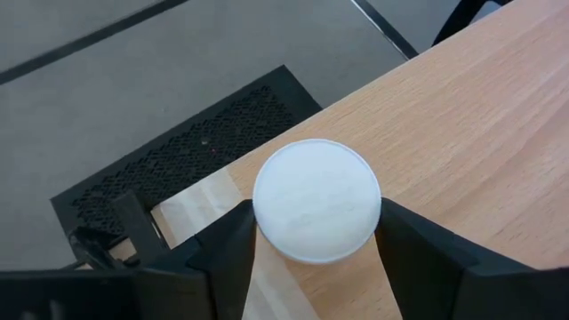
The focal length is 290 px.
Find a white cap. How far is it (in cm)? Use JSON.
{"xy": [316, 192], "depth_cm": 10.0}
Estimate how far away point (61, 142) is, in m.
1.248
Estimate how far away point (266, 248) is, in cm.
15.7
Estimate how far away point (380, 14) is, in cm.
155.2
